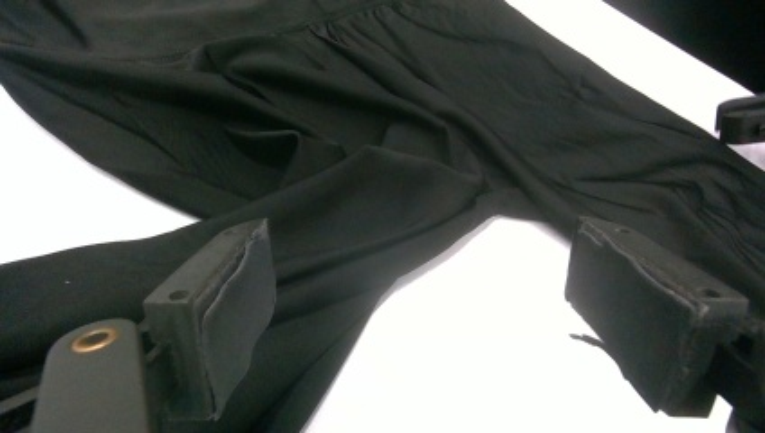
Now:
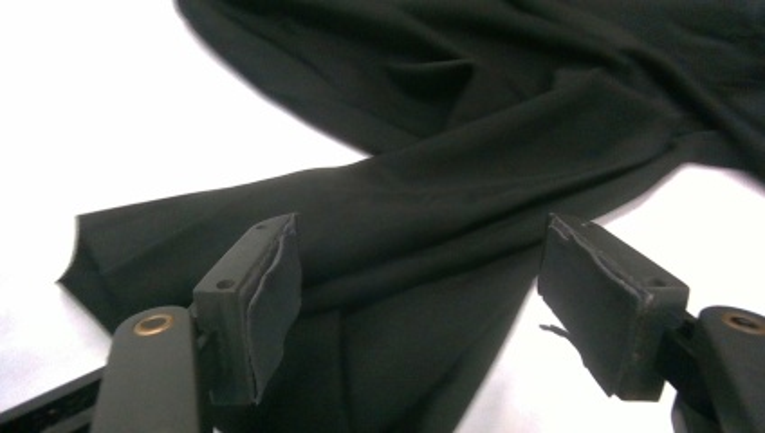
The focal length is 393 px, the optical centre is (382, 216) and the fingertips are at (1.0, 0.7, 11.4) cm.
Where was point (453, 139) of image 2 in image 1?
[279, 200]
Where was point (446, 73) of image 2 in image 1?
[276, 141]
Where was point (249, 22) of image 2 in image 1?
[76, 96]
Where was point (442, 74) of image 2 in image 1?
[274, 142]
